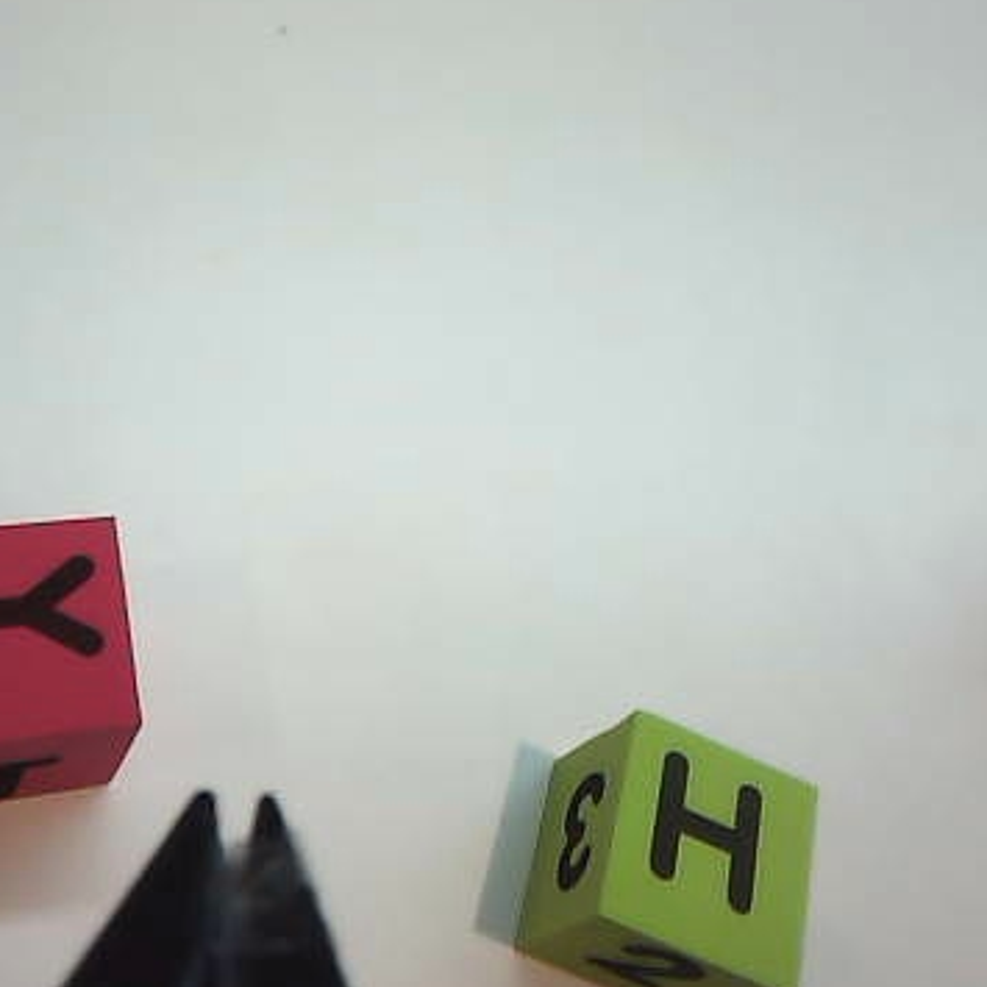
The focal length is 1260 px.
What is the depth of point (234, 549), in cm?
35.9
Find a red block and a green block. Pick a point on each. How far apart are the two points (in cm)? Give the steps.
Red block: pixel (12, 640), depth ≈ 27.5 cm
Green block: pixel (674, 852), depth ≈ 29.6 cm
Gap across the image ≈ 15.9 cm
Depth gap = 29.6 − 27.5 = 2.1 cm
Straight-line distance = √(gap across the image² + depth gap²) = √(15.9² + 2.1²) = 16.0 cm
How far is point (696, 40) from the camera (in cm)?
56.3
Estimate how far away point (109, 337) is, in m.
0.386
